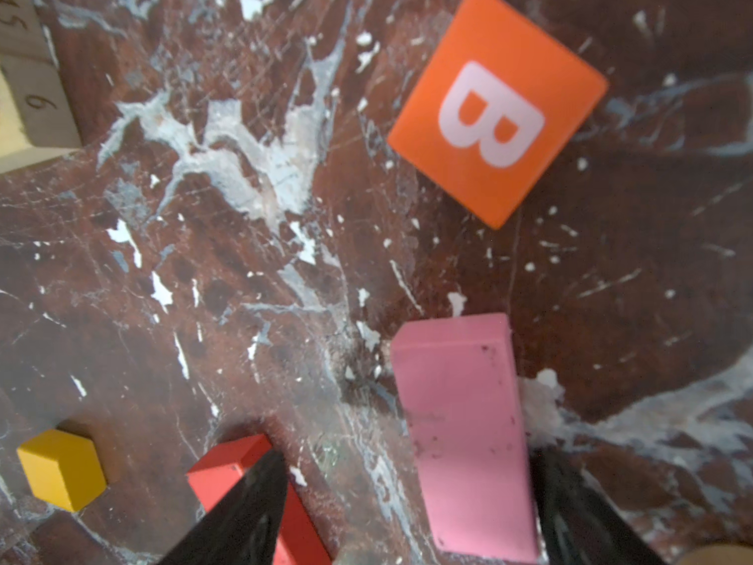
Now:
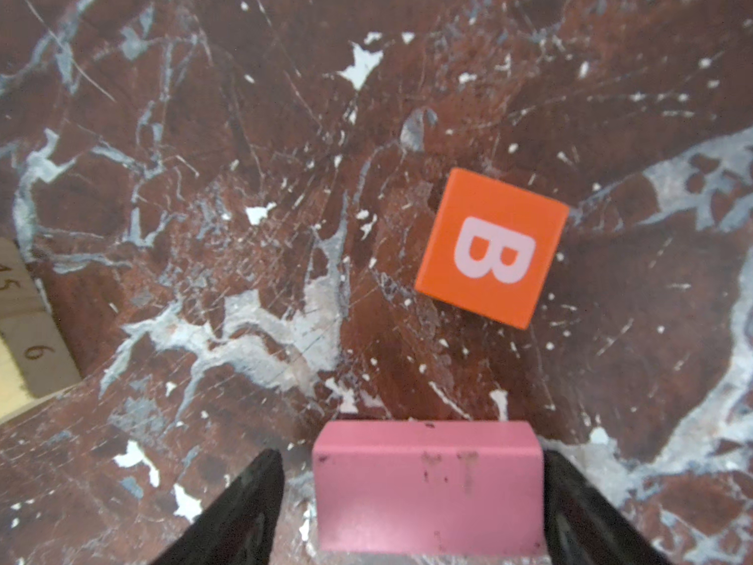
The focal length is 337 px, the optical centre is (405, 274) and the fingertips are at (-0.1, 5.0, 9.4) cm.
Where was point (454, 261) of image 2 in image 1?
[438, 118]
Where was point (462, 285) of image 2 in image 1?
[440, 153]
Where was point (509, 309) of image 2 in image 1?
[486, 200]
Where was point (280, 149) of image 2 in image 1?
out of view
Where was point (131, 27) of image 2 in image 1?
out of view
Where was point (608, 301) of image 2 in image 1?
[619, 238]
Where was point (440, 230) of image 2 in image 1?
[432, 70]
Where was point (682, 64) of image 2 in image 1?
out of view
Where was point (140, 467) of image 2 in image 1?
[127, 246]
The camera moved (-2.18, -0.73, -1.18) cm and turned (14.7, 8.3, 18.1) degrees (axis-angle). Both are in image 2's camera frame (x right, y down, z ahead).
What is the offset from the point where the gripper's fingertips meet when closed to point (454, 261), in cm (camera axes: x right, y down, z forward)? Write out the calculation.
Same point in image 1: (438, 118)
Lens distortion: small
Without the rotation = (438, 118) rotated by (-14.7, -8.3, -18.1) degrees = (355, 217)
Disparity in x = 355 − 454 = -99 px
Pixels from centre = 355 − 405 = -50 px
Depth = (focal length × move right − pixels from centre × move ahead) ÷ disparity = (337 × (-2.18) − (-50) × (-1.18)) ÷ (-99) = (-734.66 − 59) ÷ (-99) = -793.66 ÷ (-99) = 8.0 cm
Right of the camera = (x − centre x) × depth ÷ focal length = (454 − 405) × 8.0 ÷ 337 = 1.2 cm
Down from the camera = (y − centre y) × depth ÷ focal length = (261 − 274) × 8.0 ÷ 337 = -0.3 cm
Offset = (right, down, depth) − fingertips = (1.2, -0.3, 8.0) − (-0.1, 5.0, 9.4) = (1.3, -5.3, -1.4) cm
Would closing now pinch that exact spot? no
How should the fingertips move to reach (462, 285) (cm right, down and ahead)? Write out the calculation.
Same point in image 1: (440, 153)
Lens distortion: small
Without the rotation = (440, 153) rotated by (-14.7, -8.3, -18.1) degrees = (367, 246)
Disparity in x = 367 − 462 = -95 px
Pixels from centre = 367 − 405 = -38 px
Depth = (focal length × move right − pixels from centre × move ahead) ÷ disparity = (337 × (-2.18) − (-38) × (-1.18)) ÷ (-95) = (-734.66 − 44.84) ÷ (-95) = -779.5 ÷ (-95) = 8.2 cm
Right of the camera = (x − centre x) × depth ÷ focal length = (462 − 405) × 8.2 ÷ 337 = 1.4 cm
Down from the camera = (y − centre y) × depth ÷ focal length = (285 − 274) × 8.2 ÷ 337 = 0.3 cm
Offset = (right, down, depth) − fingertips = (1.4, 0.3, 8.2) − (-0.1, 5.0, 9.4) = (1.5, -4.7, -1.2) cm
Would closing now pinch that exact spot? no
